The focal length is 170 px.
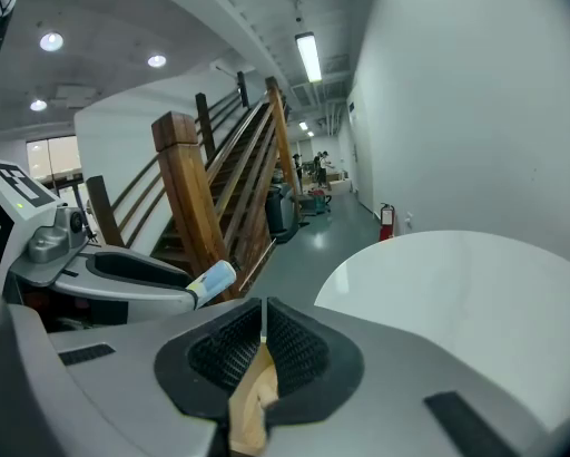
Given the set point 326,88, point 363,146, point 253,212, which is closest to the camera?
point 253,212

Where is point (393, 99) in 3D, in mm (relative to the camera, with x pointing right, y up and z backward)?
(971, 1088, -1123)

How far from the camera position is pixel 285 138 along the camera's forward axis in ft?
8.346

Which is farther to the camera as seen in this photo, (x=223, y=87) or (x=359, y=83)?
(x=223, y=87)

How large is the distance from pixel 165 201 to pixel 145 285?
2.522 meters

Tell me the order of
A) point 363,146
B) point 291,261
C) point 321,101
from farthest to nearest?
point 321,101, point 363,146, point 291,261

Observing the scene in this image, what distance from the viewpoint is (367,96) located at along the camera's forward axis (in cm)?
176.2

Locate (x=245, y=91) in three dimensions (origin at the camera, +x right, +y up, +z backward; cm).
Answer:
(-112.0, 415.0, -415.6)

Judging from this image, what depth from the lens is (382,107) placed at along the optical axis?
4.669 ft

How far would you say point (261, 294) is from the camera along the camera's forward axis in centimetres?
141.8

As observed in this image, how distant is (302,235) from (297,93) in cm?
314.1

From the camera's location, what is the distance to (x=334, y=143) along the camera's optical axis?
15.391ft

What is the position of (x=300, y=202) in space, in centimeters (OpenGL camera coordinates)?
(29.7, 50.5, -326.5)

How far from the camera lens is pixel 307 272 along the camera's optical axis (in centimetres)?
163.5

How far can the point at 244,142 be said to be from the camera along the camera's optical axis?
4.946ft

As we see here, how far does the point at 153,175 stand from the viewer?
5.993 ft

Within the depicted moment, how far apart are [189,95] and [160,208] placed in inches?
91.65

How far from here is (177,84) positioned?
6.740 ft

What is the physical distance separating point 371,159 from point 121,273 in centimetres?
285.5

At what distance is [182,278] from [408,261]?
0.381 metres

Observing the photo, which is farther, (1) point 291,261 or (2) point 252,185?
(1) point 291,261

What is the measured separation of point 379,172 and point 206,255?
88.40 inches

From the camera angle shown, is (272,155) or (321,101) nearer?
(272,155)
